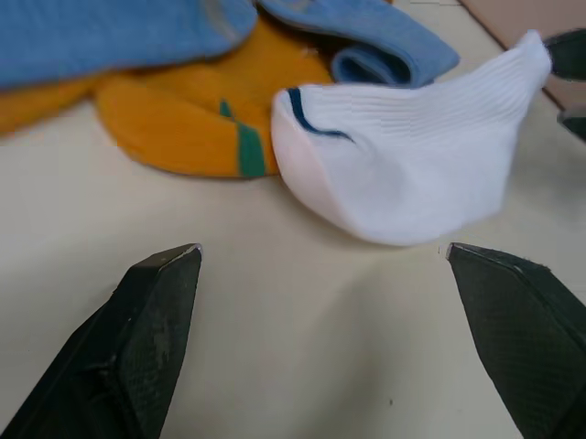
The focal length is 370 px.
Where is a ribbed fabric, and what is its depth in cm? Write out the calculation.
Location: (416, 166)
Opposite edges: (408, 90), (443, 233)
Apparent span = sqrt((443 - 408)**2 + (233 - 90)**2) = 147 px
True span ~ 6.2 cm
Distance from the camera = focal length * true span / apparent span = 370 * 6.2 / 147 = 15.6 cm
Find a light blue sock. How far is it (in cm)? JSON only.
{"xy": [397, 52], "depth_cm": 16.3}
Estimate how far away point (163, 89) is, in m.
0.129
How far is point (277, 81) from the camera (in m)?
0.159
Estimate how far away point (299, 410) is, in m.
0.099
